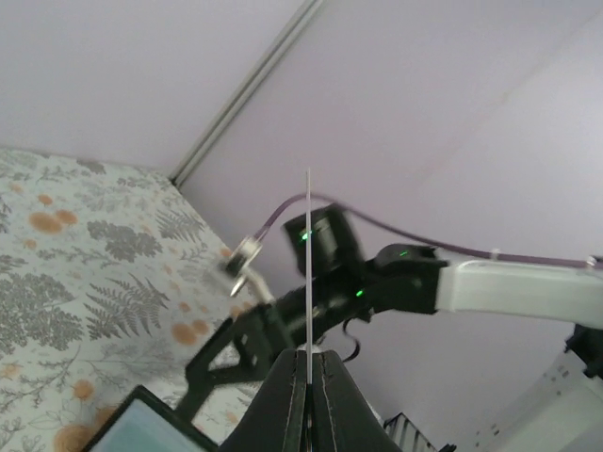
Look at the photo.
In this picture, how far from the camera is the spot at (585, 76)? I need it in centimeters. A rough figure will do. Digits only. 71
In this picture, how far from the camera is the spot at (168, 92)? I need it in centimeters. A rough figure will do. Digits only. 77
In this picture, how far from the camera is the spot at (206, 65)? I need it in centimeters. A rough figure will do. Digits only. 79
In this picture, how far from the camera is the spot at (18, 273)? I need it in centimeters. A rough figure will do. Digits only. 45
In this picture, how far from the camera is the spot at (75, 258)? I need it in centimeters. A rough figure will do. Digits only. 53
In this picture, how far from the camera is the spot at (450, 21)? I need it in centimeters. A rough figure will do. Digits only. 78
